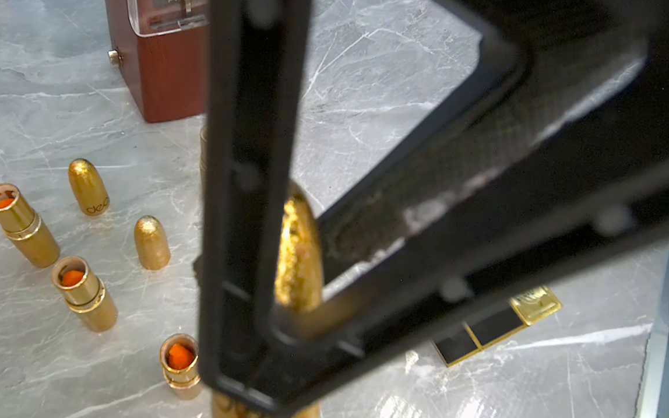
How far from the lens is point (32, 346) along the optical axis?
191 mm

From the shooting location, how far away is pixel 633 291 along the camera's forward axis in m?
0.319

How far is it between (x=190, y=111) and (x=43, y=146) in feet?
0.361

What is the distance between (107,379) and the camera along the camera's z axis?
0.636 feet

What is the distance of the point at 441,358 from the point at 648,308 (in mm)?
164

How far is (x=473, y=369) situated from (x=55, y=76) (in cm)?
37.0

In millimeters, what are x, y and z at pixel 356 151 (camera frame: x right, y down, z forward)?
(15, -43, 326)

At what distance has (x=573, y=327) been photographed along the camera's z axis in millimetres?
289

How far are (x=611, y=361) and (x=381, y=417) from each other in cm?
16.0

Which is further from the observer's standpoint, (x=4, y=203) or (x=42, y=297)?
(x=42, y=297)

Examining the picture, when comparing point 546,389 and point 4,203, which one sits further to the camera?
point 546,389

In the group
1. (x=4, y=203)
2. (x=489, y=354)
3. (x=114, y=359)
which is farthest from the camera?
(x=489, y=354)

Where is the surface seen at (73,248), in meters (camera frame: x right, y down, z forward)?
(-0.166, 0.024, 0.224)

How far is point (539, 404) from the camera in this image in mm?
254

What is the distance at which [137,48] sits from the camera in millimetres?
252

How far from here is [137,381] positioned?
0.649ft

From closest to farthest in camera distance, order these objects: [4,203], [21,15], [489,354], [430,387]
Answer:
[4,203]
[430,387]
[489,354]
[21,15]

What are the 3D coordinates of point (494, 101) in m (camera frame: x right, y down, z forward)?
(0.026, -0.017, 0.073)

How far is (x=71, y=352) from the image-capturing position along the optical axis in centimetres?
19.5

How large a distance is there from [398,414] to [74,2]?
42.6 centimetres

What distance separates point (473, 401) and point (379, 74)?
0.267 m

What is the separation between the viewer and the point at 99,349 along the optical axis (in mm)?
200

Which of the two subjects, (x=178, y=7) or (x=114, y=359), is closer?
(x=114, y=359)
